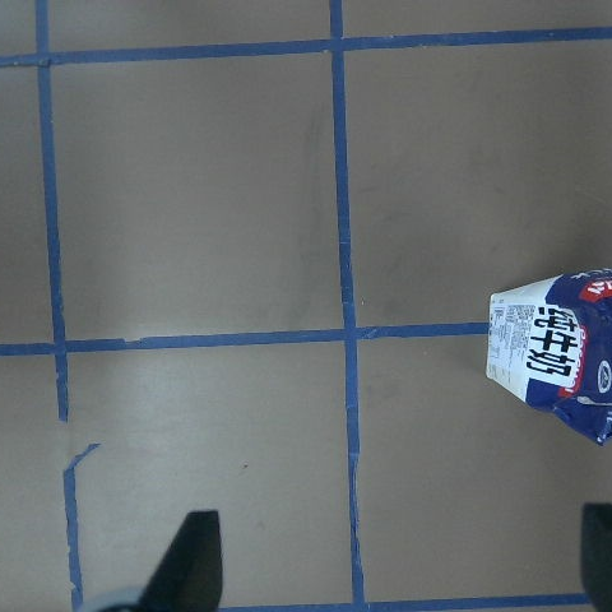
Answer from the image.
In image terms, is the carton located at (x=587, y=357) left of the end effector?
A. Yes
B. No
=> B
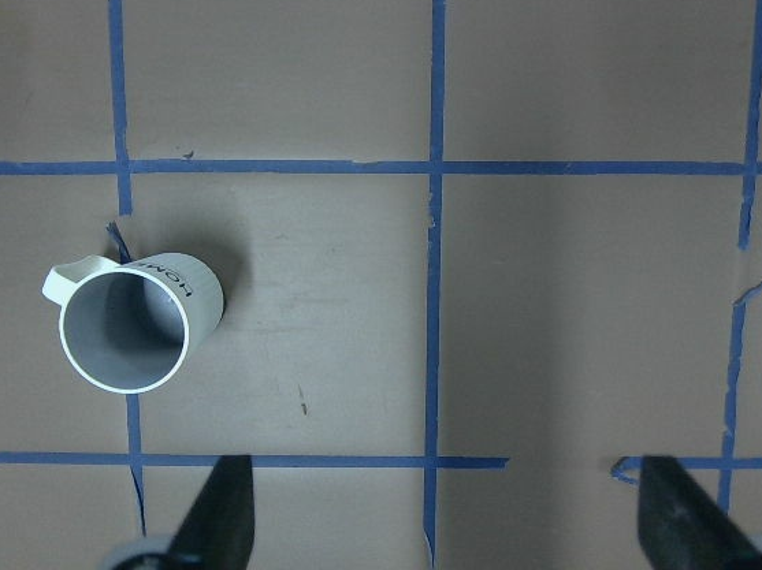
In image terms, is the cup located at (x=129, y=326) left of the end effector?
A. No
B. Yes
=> B
